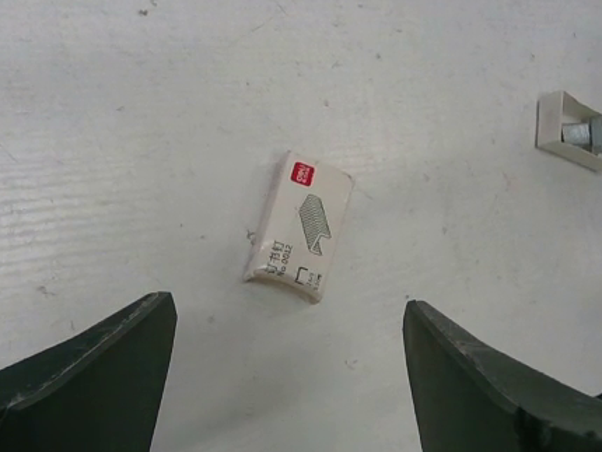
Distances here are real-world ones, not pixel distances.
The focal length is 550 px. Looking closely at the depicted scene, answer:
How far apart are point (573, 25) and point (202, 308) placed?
0.914 ft

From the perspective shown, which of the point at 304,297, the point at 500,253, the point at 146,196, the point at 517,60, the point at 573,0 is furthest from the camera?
the point at 573,0

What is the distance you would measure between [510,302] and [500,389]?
0.211 m

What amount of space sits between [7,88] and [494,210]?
0.735 ft

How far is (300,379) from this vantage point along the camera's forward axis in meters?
0.224

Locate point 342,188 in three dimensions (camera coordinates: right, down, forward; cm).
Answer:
(1.7, -1.5, 22.4)

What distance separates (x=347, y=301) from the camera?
0.781 ft

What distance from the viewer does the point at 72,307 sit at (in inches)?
7.51

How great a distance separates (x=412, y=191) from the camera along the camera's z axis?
10.28 inches

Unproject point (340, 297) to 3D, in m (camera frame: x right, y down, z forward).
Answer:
(0.017, 0.031, 0.237)

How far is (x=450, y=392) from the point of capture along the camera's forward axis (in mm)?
99

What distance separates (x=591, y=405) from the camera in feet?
0.253

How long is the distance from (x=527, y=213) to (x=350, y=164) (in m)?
0.110

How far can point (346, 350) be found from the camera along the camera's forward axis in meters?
0.235

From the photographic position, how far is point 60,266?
191mm

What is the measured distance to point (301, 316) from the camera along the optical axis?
0.228 meters

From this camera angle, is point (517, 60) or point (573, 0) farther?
point (573, 0)

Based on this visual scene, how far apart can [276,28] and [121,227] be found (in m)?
0.110

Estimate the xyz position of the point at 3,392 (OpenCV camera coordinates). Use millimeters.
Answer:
(-44, 25, 81)

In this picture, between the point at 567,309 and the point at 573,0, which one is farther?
the point at 573,0

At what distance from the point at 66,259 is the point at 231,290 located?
0.061 m

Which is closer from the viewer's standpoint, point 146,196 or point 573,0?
point 146,196

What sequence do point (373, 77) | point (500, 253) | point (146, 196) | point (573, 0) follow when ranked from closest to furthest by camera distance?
1. point (146, 196)
2. point (373, 77)
3. point (500, 253)
4. point (573, 0)
